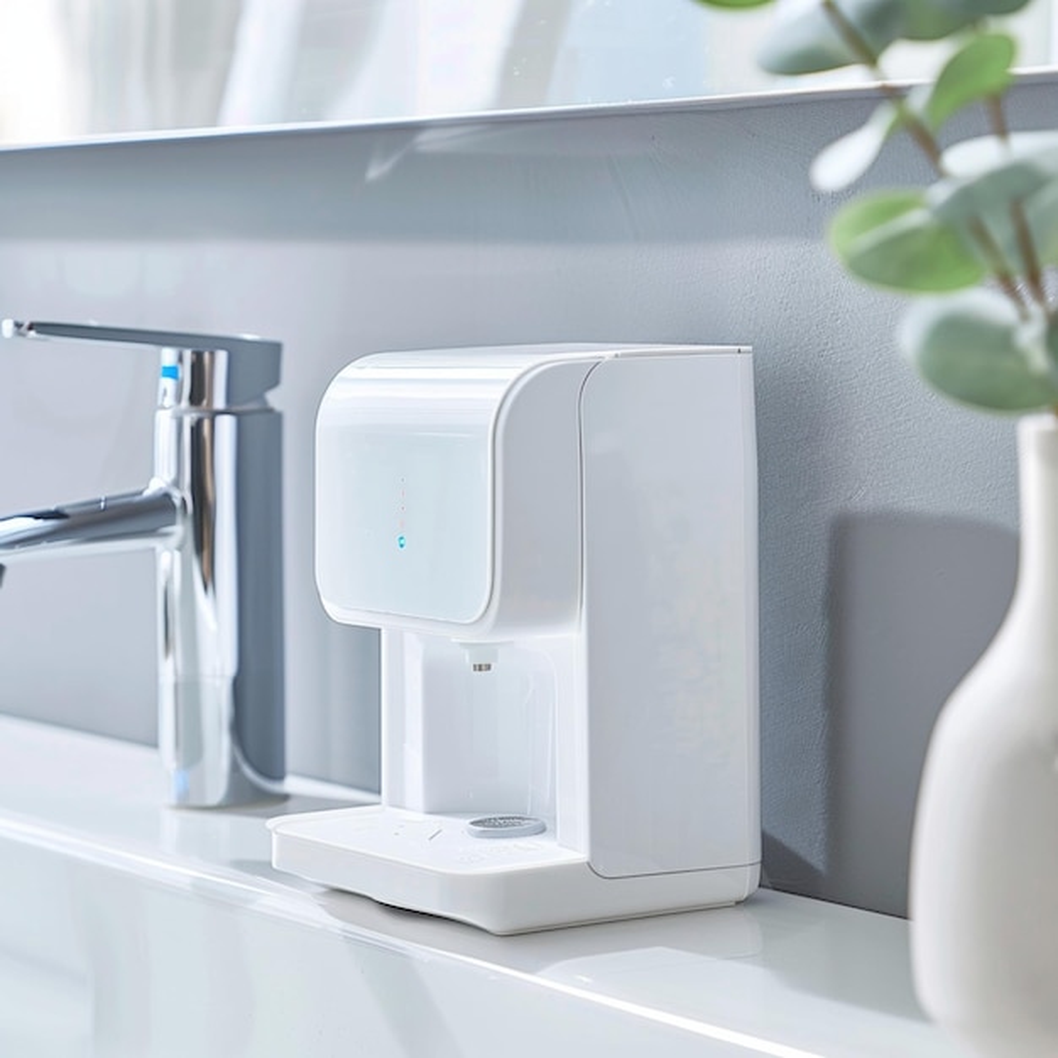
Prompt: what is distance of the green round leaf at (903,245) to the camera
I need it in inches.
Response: 32.2 inches

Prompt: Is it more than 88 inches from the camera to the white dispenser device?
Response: no

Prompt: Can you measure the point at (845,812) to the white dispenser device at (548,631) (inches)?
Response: 6.6 inches

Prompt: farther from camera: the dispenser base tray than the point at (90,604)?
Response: no

